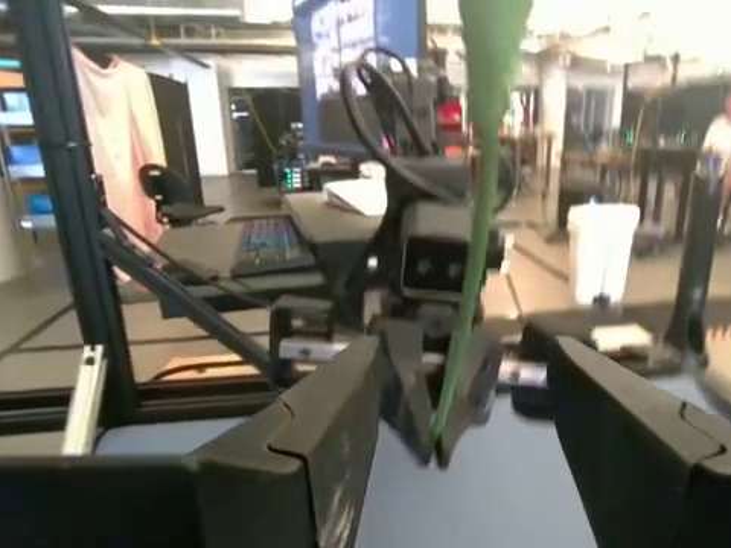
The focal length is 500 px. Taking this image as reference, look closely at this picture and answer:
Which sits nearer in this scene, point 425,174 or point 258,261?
point 425,174

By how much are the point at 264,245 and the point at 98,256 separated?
0.591m

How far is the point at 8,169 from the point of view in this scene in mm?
3961

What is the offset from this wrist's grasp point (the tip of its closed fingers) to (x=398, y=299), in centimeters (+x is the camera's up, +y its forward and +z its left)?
(0.4, 19.0, 0.2)

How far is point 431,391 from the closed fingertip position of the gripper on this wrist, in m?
0.173

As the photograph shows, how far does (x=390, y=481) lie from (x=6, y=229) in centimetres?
438.5

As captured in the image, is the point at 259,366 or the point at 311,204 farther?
the point at 311,204

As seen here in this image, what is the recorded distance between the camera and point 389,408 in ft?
0.833

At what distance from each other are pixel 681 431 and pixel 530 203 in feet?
17.186

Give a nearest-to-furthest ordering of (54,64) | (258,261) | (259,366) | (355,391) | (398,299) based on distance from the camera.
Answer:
(355,391)
(398,299)
(54,64)
(259,366)
(258,261)

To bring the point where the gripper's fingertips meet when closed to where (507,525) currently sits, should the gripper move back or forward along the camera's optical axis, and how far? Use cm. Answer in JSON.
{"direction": "forward", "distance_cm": 31.8}

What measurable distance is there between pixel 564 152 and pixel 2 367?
4.600 m

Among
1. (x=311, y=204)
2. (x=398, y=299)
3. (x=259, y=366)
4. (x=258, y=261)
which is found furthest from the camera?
(x=311, y=204)

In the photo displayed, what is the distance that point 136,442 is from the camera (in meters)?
0.591

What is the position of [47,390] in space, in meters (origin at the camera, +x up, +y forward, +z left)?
(-0.149, 0.670, 0.402)

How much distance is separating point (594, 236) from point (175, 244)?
2723 mm

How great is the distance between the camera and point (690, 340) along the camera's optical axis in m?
2.373

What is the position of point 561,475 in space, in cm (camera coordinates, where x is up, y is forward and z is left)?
(-20.6, 48.0, -20.0)

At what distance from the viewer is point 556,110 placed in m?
4.632

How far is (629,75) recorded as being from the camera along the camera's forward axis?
13.770 ft

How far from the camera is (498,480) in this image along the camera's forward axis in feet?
1.585

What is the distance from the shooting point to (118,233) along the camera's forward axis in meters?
0.567

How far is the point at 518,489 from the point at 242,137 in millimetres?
4400

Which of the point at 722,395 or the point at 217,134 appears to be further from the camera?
the point at 217,134

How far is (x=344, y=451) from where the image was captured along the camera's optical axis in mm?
76

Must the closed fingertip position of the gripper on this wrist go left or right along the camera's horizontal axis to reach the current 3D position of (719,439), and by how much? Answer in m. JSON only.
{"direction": "right", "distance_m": 0.023}

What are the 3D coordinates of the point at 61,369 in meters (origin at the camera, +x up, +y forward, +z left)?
(-0.480, 2.635, 1.518)
